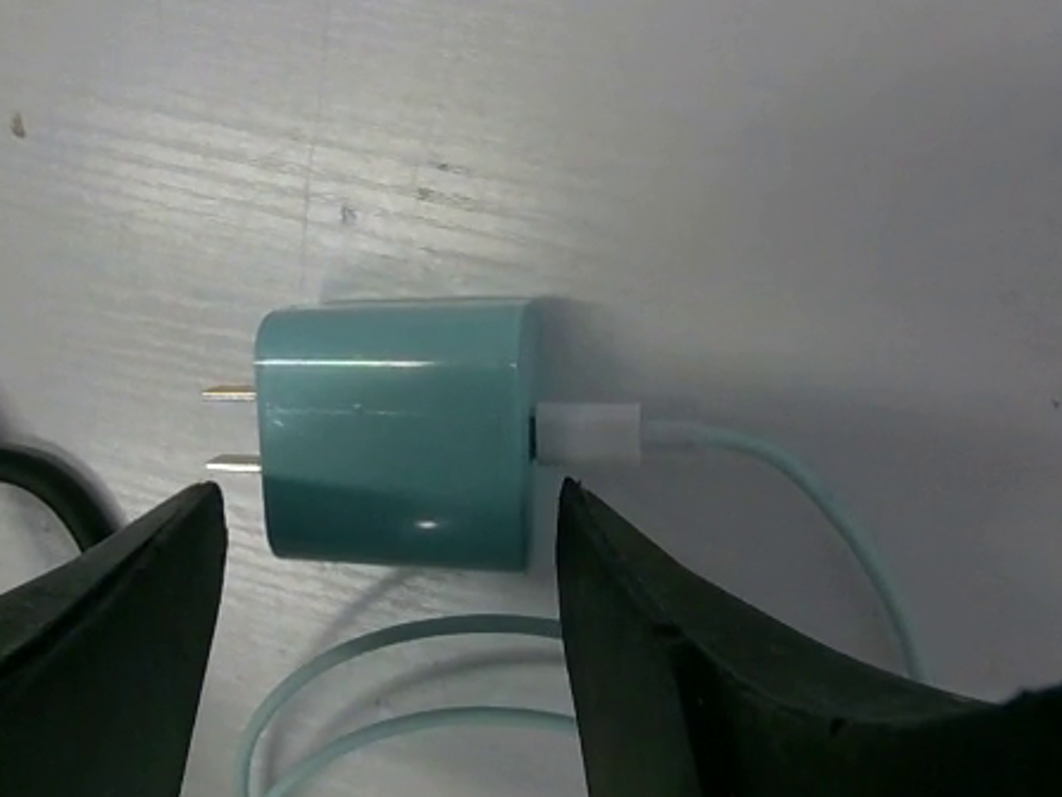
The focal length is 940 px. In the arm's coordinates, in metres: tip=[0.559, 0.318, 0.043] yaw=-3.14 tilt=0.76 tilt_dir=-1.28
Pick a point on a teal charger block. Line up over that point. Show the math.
Teal charger block: at (391, 405)
Where the gripper would land: (385, 506)
Error right in the image ≈ 0.002 m
Error up in the image ≈ 0.017 m
Image right, in the arm's axes = (cos(yaw), sin(yaw)) = (cos(-3.14), sin(-3.14)) = (-1.000, -0.002)
Image up, in the arm's axes = (-sin(yaw), cos(yaw)) = (0.002, -1.000)
Move = error right × image right + error up × image up = 0.002 × (-1.000, -0.002) + 0.017 × (0.002, -1.000) = (-0.002, -0.017) m
New position = tip + move = (0.559, 0.318) + (-0.002, -0.017) = (0.557, 0.301) m
Distance to move = √((-0.002)² + (-0.017)²) = 0.017 m
Lined up to begin with (within 0.02 m)? 0.017 < 0.02, so yes
